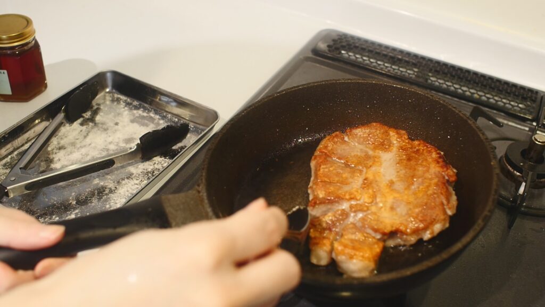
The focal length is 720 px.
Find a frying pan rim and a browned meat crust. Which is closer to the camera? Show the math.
Frying pan rim: pixel (397, 272), depth ≈ 57.4 cm
Browned meat crust: pixel (375, 196), depth ≈ 70.4 cm
Compare the depths: 57.4 < 70.4
Answer: frying pan rim
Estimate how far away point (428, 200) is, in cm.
69.4
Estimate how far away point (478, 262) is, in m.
0.726
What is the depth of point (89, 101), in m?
0.900
